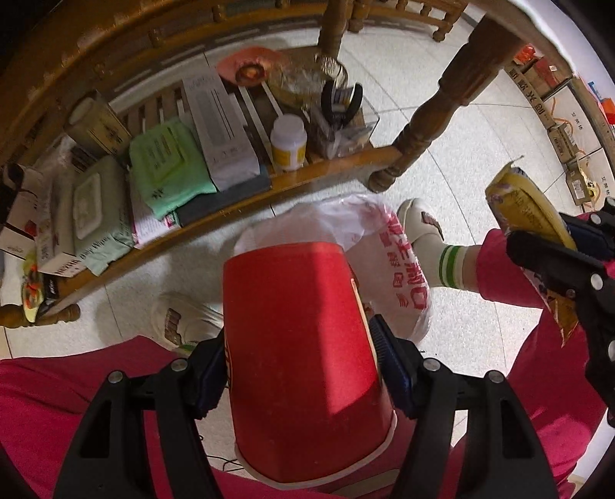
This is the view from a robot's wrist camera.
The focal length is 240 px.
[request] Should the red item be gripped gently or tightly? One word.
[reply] Gently
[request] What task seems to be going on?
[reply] Throwing away trash
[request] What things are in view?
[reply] A red cup-like container, a crumpled yellow wrapper, a plastic bag, a white bottle, wipes packs, boxes and wooden furniture are in view.
[request] does the white pill bottle @ [288, 141] exceed 16 centimeters in distance from the camera
[reply] Yep.
[request] distance the spot at pixel [412, 243] and the red paper cup @ [300, 352]
[reply] Approximately 46.9 centimeters.
